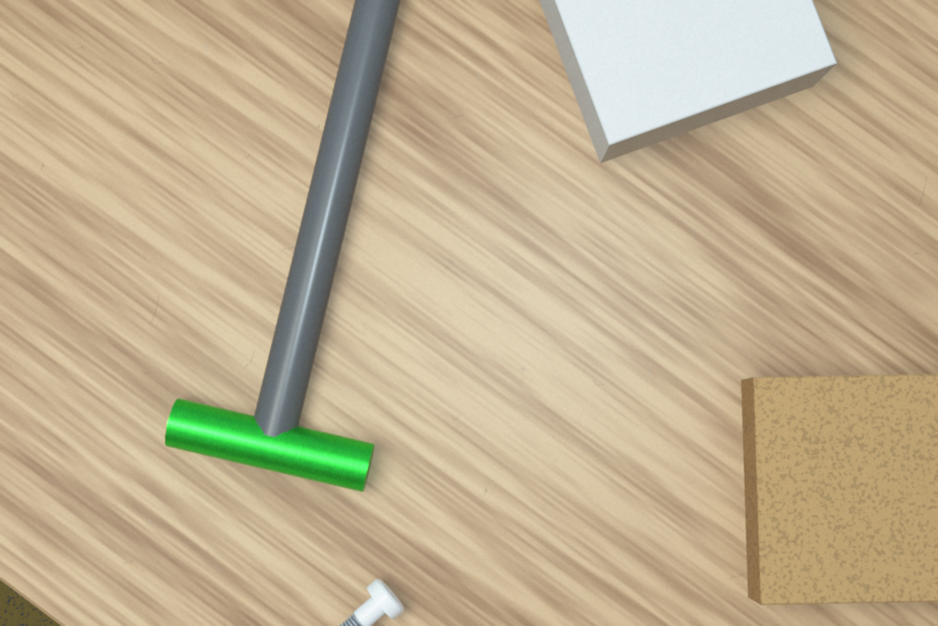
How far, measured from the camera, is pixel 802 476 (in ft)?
2.683

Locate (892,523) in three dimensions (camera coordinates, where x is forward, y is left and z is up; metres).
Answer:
(0.816, -0.223, -0.110)

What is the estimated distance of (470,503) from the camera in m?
0.855

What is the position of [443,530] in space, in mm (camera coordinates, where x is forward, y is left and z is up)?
(854, 14, -120)

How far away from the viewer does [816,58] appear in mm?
818

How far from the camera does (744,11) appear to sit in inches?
32.27

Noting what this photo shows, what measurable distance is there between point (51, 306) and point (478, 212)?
0.243 metres

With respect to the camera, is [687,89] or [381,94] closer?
[687,89]

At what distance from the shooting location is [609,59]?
2.682 feet

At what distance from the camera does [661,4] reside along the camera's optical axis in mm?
820

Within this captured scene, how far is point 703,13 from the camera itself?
81.9cm

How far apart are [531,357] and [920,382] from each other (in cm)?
20.9

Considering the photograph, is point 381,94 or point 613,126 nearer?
point 613,126

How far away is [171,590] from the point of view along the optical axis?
0.850 metres

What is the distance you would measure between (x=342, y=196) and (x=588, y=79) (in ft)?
0.482

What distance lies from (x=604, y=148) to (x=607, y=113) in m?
0.026
